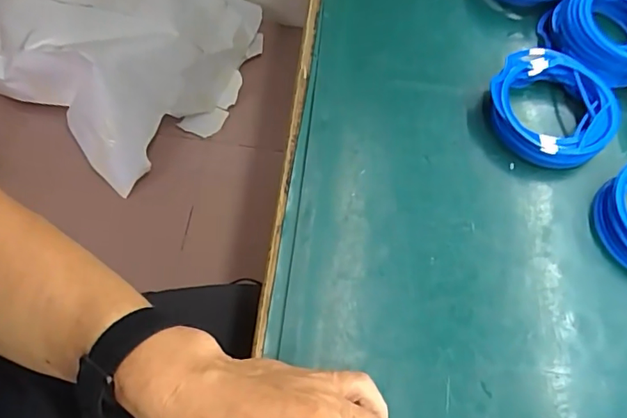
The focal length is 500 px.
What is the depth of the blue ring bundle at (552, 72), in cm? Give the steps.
Edges: (489, 108), (619, 109)
Real size ~ 10.8 cm
Size in pixels = sqrt((619 - 489)**2 + (109 - 108)**2) = 130 px
Depth = focal length * real size / size in pixels = 500 * 10.8 / 130 = 41.5 cm
